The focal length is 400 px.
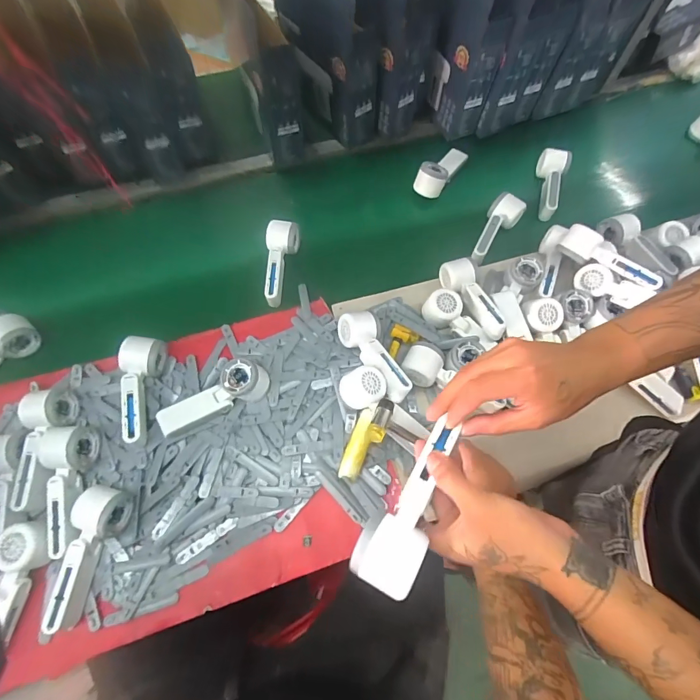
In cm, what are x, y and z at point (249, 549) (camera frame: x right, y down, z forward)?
(-14.4, 28.6, 57.5)

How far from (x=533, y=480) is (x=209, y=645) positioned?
571 millimetres

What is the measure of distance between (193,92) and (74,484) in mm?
702

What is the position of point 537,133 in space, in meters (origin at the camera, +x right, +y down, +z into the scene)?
(0.472, -0.545, 1.009)

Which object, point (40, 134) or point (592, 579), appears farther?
point (40, 134)

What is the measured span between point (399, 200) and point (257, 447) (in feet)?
1.91

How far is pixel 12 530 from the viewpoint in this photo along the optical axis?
0.51m

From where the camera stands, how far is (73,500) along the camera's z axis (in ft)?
1.78

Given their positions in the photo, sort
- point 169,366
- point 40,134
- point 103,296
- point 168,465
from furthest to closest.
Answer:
point 103,296, point 40,134, point 169,366, point 168,465

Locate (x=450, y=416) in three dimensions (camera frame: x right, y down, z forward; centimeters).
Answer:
(9.1, 6.0, 36.6)

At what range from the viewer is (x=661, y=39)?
1016mm

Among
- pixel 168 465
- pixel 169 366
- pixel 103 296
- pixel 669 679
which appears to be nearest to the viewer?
pixel 669 679

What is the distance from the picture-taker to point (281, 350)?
2.188 feet

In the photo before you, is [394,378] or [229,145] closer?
[394,378]

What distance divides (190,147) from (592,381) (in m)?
0.84

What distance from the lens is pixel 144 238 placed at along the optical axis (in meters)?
0.87

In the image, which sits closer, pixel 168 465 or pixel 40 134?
pixel 168 465

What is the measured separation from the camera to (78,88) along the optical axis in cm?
69.2

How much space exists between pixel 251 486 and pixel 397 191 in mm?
655

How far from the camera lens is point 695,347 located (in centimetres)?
35.0

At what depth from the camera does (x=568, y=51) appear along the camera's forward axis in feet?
2.74

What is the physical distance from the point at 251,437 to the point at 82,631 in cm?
31.8

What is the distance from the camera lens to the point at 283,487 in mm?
592
